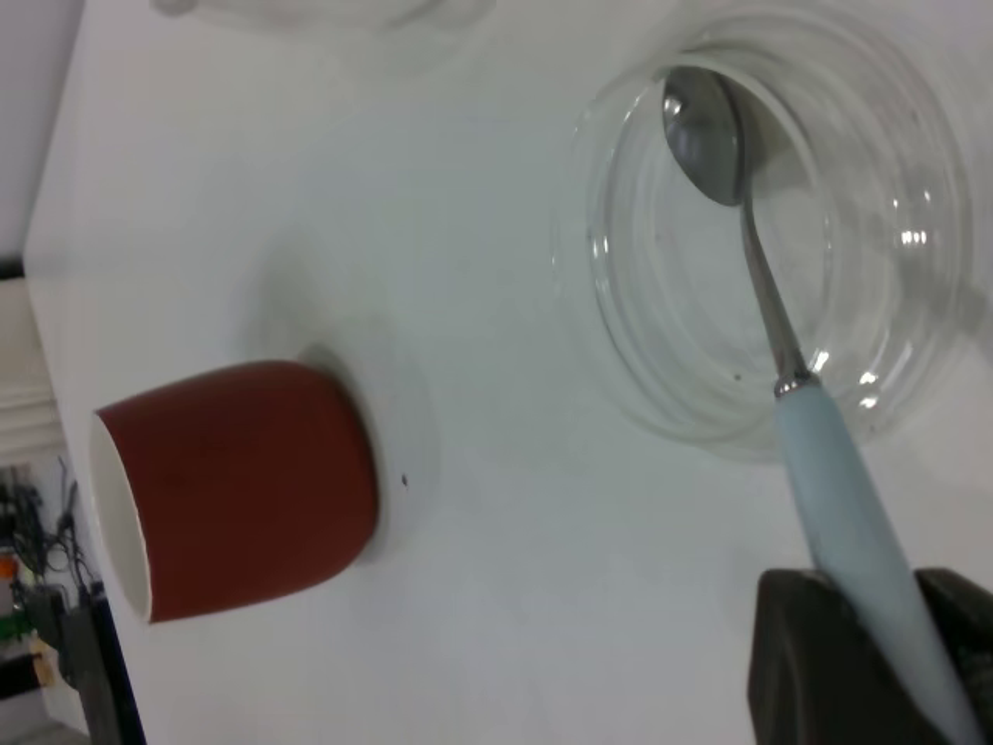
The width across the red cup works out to 114mm.
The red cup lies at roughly 332mm from the camera.
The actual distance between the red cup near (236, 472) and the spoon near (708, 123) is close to 210mm.
